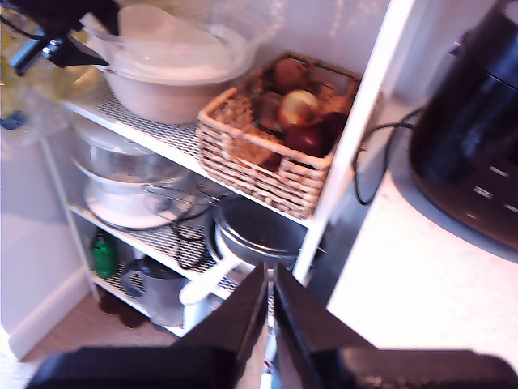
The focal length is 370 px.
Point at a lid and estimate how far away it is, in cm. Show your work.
Pixel: (94, 134)
Opposite edges: (72, 123), (136, 155)
Apparent span = sqrt((136 - 72)**2 + (155 - 123)**2) = 72 px
True span ~ 13.9 cm
Depth = focal length * true span / apparent span = 370 * 13.9 / 72 = 71.4 cm
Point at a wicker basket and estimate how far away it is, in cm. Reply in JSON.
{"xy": [235, 146], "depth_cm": 51.2}
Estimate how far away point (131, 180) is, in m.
0.785
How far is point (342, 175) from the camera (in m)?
0.470
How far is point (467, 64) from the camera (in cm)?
37.1
